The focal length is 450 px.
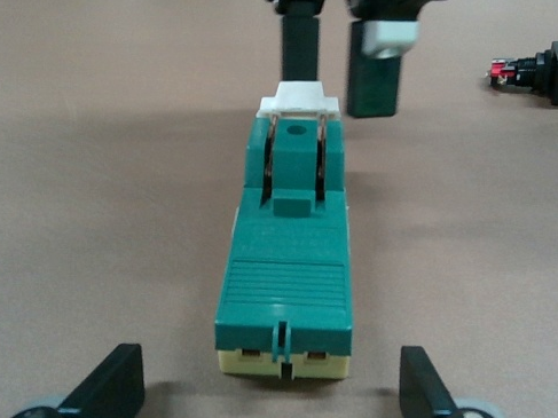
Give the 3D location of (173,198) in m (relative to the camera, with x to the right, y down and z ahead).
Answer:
(-0.055, -0.005, 0.236)

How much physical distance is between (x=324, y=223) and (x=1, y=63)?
0.35m

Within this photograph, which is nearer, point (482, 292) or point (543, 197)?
point (482, 292)

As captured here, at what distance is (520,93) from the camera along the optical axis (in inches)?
13.20

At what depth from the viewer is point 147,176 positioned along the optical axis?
0.824 feet

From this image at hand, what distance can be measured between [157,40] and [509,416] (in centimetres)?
41.5

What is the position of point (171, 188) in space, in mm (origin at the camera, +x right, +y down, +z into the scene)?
(-58, -11, 242)

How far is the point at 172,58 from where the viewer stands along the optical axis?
1.284ft

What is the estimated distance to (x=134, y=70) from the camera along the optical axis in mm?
373

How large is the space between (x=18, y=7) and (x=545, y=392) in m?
0.61

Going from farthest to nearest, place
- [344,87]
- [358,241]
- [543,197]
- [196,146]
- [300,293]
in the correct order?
1. [344,87]
2. [196,146]
3. [543,197]
4. [358,241]
5. [300,293]

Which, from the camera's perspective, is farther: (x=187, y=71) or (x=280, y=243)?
(x=187, y=71)

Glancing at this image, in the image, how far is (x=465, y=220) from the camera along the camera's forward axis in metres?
0.22

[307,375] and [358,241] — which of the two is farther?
[358,241]

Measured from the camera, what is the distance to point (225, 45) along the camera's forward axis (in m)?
0.42

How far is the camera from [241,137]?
0.932 feet

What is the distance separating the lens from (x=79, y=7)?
521mm

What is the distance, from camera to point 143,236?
0.21m

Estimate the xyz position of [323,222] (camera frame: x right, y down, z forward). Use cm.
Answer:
(1.7, 0.5, 17.1)

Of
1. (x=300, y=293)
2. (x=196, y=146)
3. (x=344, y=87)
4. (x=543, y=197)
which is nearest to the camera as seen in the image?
(x=300, y=293)

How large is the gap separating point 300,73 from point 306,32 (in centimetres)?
2.1

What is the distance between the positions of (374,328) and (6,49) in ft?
1.37

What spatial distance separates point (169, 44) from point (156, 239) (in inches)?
10.78
